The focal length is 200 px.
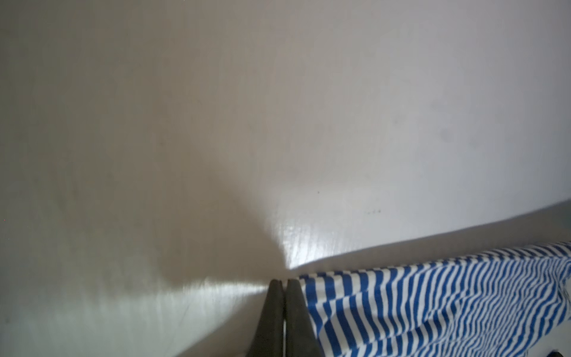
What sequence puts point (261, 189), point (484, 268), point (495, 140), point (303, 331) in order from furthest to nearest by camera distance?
point (484, 268) > point (495, 140) > point (261, 189) > point (303, 331)

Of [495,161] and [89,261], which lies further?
[495,161]

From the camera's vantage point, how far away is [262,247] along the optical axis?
94 millimetres

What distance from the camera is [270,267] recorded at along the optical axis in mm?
98

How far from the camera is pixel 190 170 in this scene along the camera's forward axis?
74 mm

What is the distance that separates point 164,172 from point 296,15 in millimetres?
70

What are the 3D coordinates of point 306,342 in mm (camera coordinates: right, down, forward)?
(6, 46, 60)

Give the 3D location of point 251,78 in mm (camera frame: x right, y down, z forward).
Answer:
(-12, -33, 72)

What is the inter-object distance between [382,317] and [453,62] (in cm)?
14.3

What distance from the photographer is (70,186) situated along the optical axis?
0.065m

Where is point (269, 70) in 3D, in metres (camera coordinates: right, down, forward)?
(-0.006, -0.037, 0.073)

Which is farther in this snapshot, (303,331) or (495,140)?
(495,140)

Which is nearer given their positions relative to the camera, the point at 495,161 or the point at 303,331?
the point at 303,331

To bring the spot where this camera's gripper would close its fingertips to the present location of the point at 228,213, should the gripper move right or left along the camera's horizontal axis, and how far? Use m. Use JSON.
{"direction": "left", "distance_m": 0.023}

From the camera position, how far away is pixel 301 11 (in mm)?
70

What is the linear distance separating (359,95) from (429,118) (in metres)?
0.044

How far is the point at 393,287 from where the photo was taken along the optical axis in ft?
0.419

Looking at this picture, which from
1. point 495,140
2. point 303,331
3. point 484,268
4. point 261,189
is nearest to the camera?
point 303,331

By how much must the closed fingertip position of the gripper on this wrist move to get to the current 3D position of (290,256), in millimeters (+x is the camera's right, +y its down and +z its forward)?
(4, -14, 6)

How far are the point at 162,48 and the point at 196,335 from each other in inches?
4.50

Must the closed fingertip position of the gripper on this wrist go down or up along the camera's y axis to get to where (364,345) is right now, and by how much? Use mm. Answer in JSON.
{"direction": "down", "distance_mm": 45}

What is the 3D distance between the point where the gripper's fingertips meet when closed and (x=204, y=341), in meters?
0.047

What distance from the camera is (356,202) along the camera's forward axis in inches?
4.04

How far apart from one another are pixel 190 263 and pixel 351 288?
0.088m

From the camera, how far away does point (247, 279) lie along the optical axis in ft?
0.316

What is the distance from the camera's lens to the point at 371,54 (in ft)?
0.269
